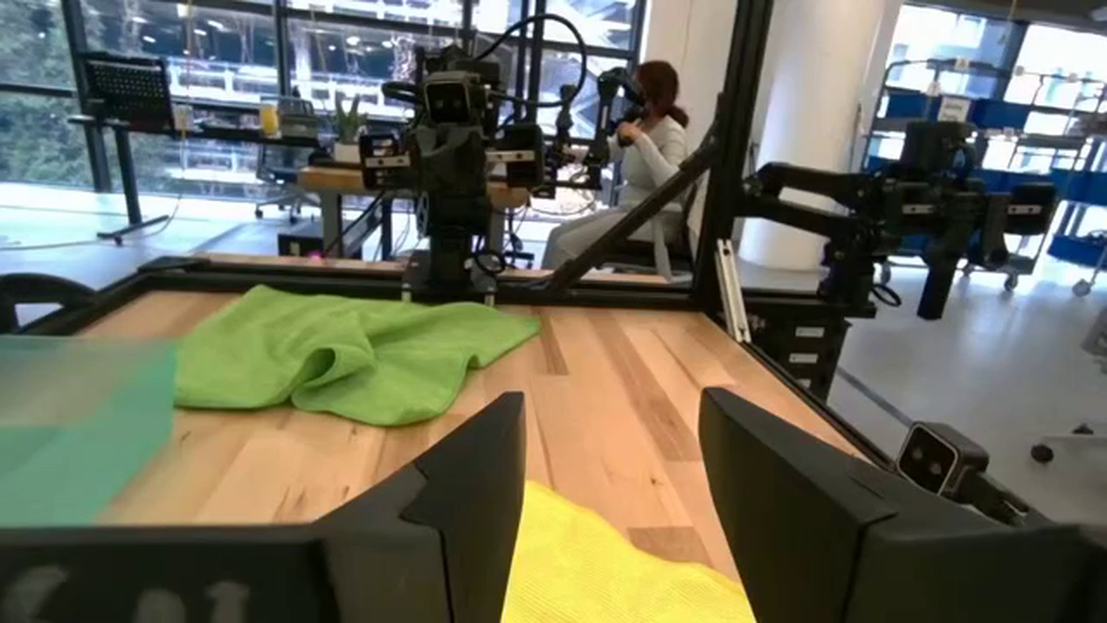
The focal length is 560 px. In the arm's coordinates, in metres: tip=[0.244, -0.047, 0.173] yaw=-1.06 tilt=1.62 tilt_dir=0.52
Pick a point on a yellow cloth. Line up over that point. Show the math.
Yellow cloth: pixel (585, 580)
Spot straight below the gripper: below the picture
Gap right in the picture ≈ 0.023 m
Gap up in the picture ≈ 0.154 m
Picture right, in the arm's axes = (cos(yaw), sin(yaw)) = (cos(-1.06), sin(-1.06)) = (0.489, -0.872)
Picture up, in the arm's axes = (-sin(yaw), cos(yaw)) = (0.872, 0.489)
Move = gap right × picture right + gap up × picture up = 0.023 × (0.489, -0.872) + 0.154 × (0.872, 0.489) = (0.146, 0.055) m
Target = tip + move = (0.244, -0.047) + (0.146, 0.055) = (0.390, 0.008) m
Distance to move = √(0.146² + 0.055²) = 0.156 m
Lined up already (within 0.02 m)? 0.156 ≥ 0.02, so no
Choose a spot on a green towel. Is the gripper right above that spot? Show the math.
Green towel: pixel (367, 360)
Spot straight below the gripper: below the picture
Gap right in the picture ≈ -0.163 m
Gap up in the picture ≈ 0.355 m
Picture right, in the arm's axes = (cos(yaw), sin(yaw)) = (cos(-1.06), sin(-1.06)) = (0.489, -0.872)
Picture up, in the arm's axes = (-sin(yaw), cos(yaw)) = (0.872, 0.489)
Move = gap right × picture right + gap up × picture up = -0.163 × (0.489, -0.872) + 0.355 × (0.872, 0.489) = (0.230, 0.316) m
Target = tip + move = (0.244, -0.047) + (0.230, 0.316) = (0.474, 0.269) m
Distance to move = √(0.230² + 0.316²) = 0.391 m
Lined up (within 0.02 m)? 0.391 ≥ 0.02, so no
